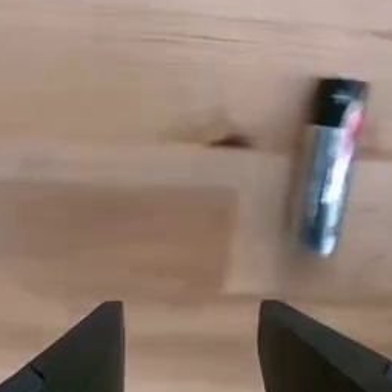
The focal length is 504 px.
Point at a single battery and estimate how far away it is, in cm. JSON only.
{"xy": [329, 188], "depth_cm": 14.8}
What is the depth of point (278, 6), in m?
0.141
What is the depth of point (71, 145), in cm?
15.1
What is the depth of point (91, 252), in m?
0.159
